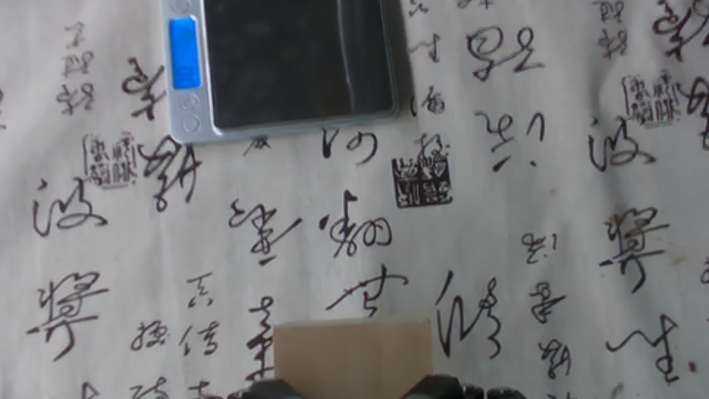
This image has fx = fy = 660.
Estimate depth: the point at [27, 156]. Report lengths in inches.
14 in
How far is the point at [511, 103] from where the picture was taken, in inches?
14 in
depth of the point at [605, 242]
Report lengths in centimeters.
35 cm
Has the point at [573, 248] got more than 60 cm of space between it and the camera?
nope
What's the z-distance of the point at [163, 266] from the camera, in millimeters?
352 mm
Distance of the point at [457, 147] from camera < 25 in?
yep
